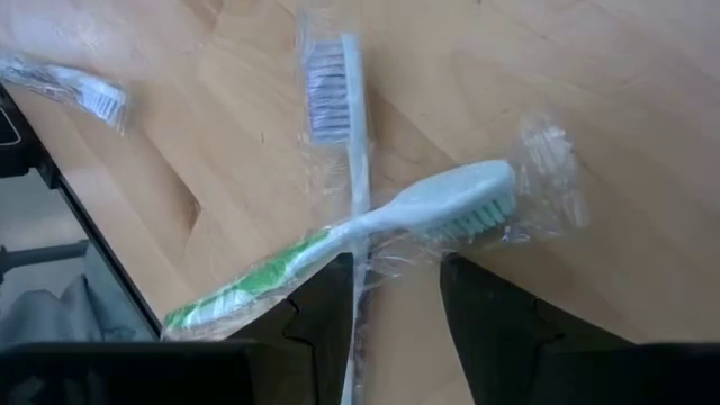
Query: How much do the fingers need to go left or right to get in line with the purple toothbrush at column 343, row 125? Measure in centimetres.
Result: Left by 1.6 cm
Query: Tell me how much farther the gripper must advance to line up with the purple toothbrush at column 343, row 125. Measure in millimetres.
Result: Approximately 14 mm
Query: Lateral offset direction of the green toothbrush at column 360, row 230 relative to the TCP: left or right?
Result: Left
